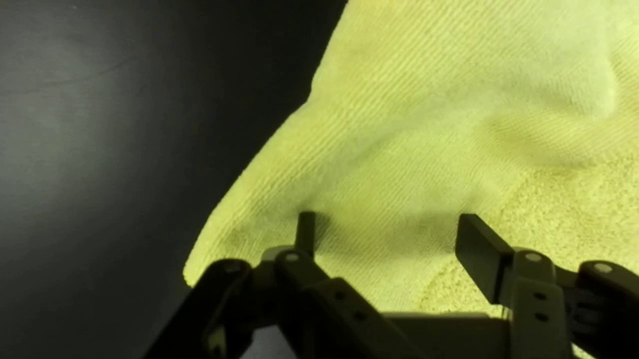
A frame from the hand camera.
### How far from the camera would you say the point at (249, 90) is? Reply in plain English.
Around 16.0 cm.

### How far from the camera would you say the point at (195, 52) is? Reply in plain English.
Around 15.8 cm.

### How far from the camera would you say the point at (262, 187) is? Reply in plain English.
Around 13.2 cm.

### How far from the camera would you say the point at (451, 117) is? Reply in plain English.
Around 14.5 cm.

